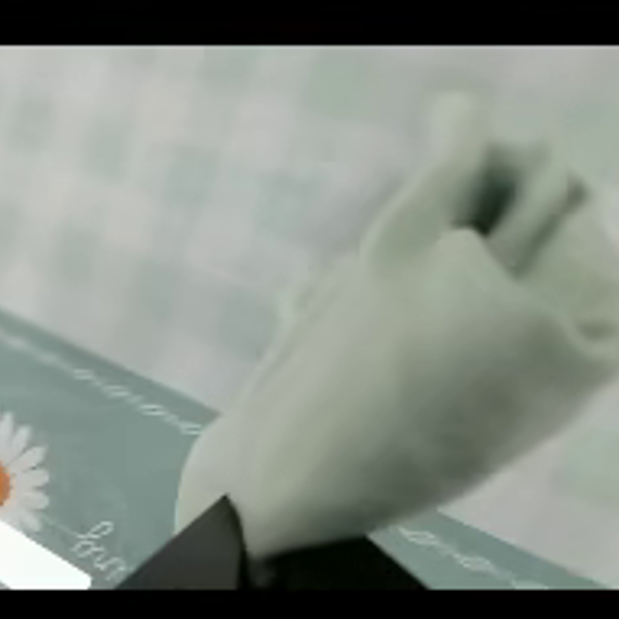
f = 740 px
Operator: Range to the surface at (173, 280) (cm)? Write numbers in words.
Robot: Fifty-three centimetres.
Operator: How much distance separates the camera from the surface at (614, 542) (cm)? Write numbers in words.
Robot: Forty-one centimetres.
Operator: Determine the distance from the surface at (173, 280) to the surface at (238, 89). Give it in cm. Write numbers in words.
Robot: Fourteen centimetres.
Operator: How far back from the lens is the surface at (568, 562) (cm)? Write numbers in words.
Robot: Forty-two centimetres.
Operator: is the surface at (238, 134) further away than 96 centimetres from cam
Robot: No.
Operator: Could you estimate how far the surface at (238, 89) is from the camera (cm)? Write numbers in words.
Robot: Fifty-one centimetres.
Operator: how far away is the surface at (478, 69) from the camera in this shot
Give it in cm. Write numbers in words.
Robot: Forty-five centimetres.
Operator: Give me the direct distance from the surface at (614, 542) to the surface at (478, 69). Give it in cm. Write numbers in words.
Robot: Twenty-eight centimetres.
